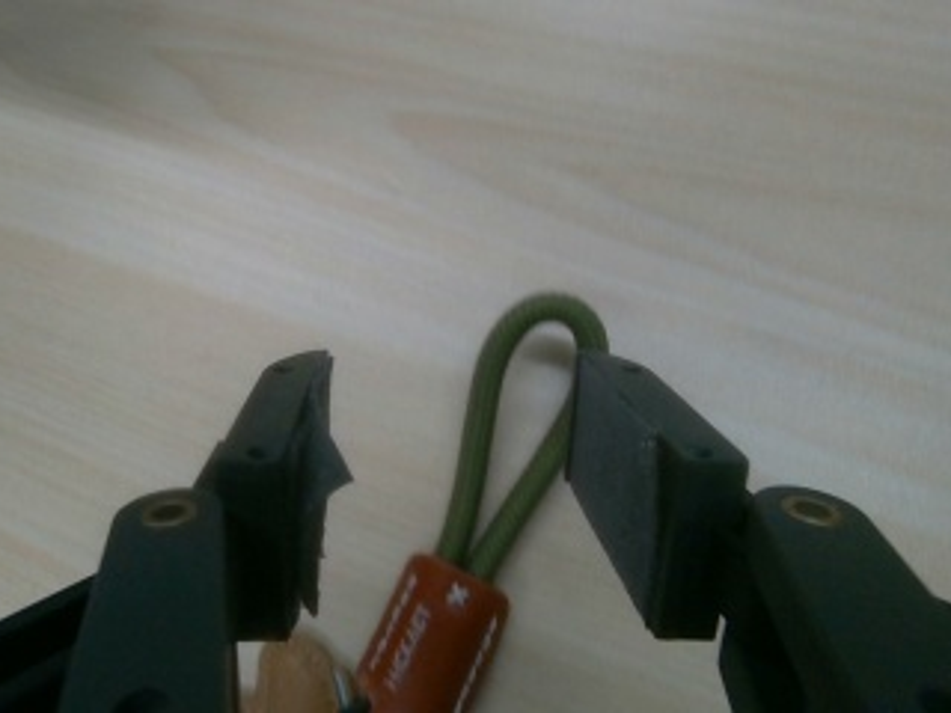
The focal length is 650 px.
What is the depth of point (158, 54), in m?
0.21
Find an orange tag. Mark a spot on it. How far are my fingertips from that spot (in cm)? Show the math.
Where the fingertips would meet: pixel (442, 394), depth ≈ 11.2 cm
Orange tag: pixel (438, 634), depth ≈ 14.0 cm
Forward = object depth - fingertip depth = 14.0 - 11.2 = 2.8 cm
Right of the fingertips ≈ 0.1 cm
Down from the fingertips ≈ 5.4 cm
Straight-line distance = √(forward² + right² + down²) = √(2.8² + 0.1² + 5.4²) = 6.1 cm
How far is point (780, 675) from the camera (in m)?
0.06
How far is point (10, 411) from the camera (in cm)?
19.0
